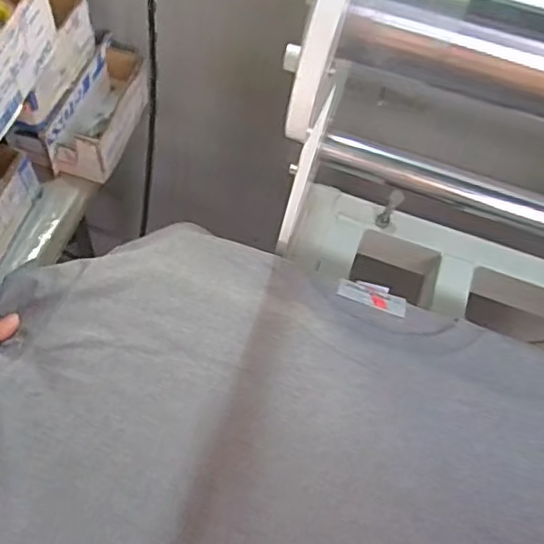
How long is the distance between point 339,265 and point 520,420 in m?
0.272

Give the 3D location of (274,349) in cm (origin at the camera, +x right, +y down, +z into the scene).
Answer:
(0.0, 6.9, 49.4)

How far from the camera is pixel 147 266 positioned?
1.723 feet

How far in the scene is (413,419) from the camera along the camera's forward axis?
484 mm

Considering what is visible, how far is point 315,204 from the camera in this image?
0.734 meters

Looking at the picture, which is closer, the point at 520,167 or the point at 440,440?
the point at 440,440

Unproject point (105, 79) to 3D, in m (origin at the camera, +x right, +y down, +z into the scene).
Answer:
(-0.230, -0.259, 0.765)

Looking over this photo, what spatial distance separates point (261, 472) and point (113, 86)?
58.5 cm

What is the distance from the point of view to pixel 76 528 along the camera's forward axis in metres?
0.395

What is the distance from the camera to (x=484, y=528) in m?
0.449

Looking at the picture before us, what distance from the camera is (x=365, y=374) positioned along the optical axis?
497 mm

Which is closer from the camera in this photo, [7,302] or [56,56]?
[7,302]

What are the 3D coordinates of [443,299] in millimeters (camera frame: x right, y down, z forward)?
(198, 37, 696)

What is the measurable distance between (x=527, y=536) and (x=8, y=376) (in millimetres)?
446

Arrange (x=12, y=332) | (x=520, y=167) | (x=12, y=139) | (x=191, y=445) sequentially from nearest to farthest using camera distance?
(x=191, y=445)
(x=12, y=332)
(x=12, y=139)
(x=520, y=167)

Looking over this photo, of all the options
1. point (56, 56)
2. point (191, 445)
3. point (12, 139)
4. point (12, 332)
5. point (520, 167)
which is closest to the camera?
point (191, 445)

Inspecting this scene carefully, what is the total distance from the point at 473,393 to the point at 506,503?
9.2 centimetres

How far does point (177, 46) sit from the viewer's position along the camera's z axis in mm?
747

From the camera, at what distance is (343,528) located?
1.417 feet

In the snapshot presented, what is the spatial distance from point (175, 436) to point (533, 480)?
294 millimetres

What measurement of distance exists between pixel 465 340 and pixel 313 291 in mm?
145

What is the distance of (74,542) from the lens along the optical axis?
391mm

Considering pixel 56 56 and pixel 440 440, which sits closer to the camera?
pixel 440 440
